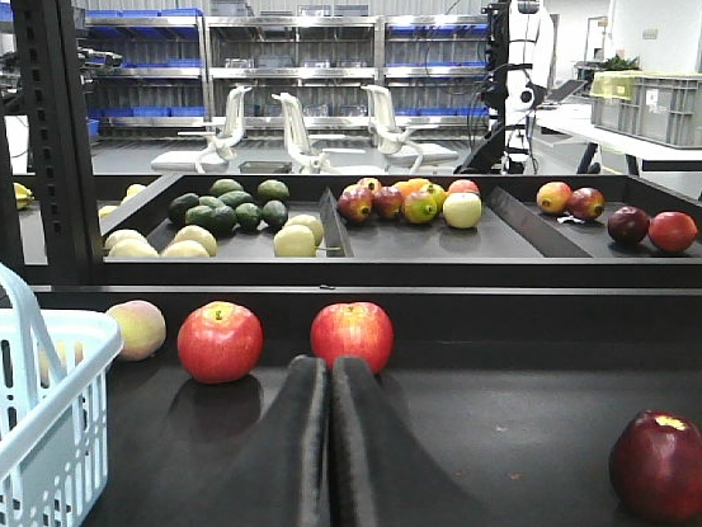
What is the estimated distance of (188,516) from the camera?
0.070 meters

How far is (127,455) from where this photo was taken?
611 millimetres

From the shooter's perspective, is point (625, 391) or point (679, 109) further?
point (679, 109)

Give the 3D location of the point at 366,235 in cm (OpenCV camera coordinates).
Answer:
(3.2, -6.0, 134.2)

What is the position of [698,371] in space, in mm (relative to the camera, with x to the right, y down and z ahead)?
(422, 131, 791)

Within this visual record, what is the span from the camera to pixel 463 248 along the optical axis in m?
1.271

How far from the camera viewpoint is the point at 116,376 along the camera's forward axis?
756 millimetres

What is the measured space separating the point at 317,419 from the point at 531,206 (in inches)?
62.87

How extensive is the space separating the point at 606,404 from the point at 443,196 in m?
0.826

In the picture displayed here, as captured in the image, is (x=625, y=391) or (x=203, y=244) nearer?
(x=625, y=391)

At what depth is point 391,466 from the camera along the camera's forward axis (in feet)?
0.264

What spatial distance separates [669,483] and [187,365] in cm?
48.5

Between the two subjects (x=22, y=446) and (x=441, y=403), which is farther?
(x=441, y=403)

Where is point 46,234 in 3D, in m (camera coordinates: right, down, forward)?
(-0.412, -0.040, 0.840)

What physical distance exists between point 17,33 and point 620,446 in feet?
2.639

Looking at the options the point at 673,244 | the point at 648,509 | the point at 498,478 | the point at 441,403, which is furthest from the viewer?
the point at 673,244

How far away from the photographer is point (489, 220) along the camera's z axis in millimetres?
1497

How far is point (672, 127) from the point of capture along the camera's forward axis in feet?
6.797

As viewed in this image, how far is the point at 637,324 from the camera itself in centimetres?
85.8

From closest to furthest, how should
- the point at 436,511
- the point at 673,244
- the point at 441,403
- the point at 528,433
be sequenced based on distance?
1. the point at 436,511
2. the point at 528,433
3. the point at 441,403
4. the point at 673,244

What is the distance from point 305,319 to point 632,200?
3.548ft

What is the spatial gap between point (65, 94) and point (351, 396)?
0.836 metres

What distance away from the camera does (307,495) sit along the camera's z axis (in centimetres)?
7.4
